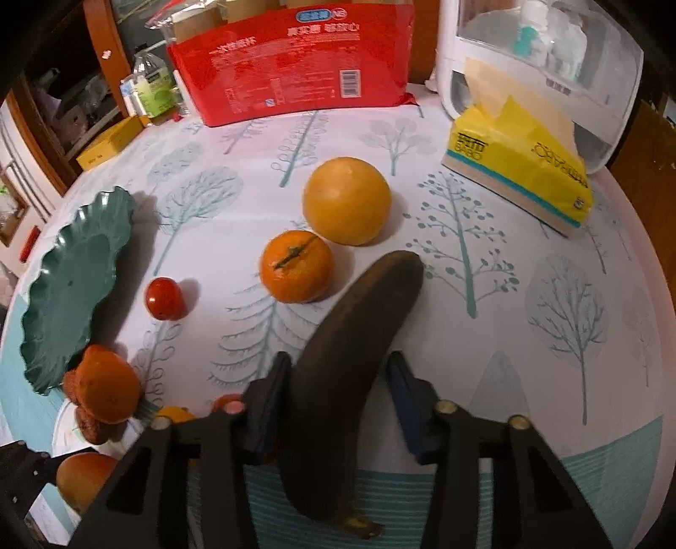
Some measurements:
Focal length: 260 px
**How far would I have to move to get from the spot at pixel [330, 279] to the tissue pack at [524, 186] in a straight line in m?**
roughly 0.17 meters

**For this image, determine the depth of the tissue pack at [524, 186]. Report lengths in m.**
roughly 0.16 meters

**depth from camera for the spot at pixel [137, 347]
Report lengths in m.**
roughly 0.14 meters

**How far apart are the dark banana at [338, 380] and the spot at pixel [466, 342] in real space, point to point in m?**
roughly 0.08 meters

**Tell me how far into the scene the spot at pixel [466, 342] sits, measured from the camera. Report lengths in m.**
roughly 0.13 meters

**How far apart, point to point, are the spot at pixel [137, 347] and the spot at pixel [274, 229] in m?**
roughly 0.13 meters

